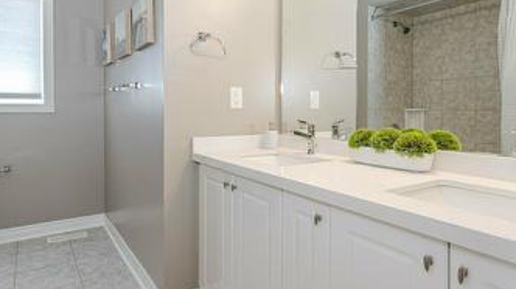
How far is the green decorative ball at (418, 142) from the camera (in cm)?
130.6
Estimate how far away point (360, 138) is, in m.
1.539
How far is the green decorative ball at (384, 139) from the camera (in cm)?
141.3
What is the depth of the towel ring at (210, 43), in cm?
181.7
